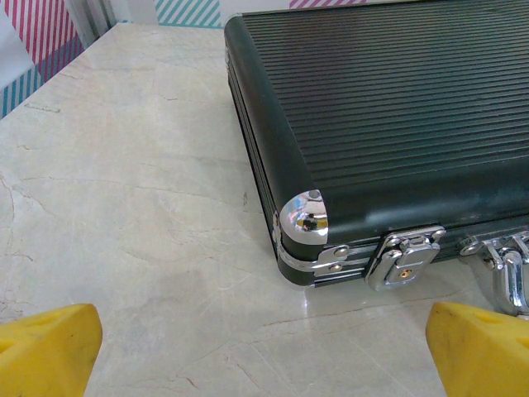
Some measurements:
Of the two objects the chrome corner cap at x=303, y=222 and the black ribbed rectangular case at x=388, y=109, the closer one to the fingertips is the chrome corner cap.
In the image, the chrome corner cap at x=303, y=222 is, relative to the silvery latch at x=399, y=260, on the left.
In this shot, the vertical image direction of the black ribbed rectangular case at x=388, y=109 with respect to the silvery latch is up.
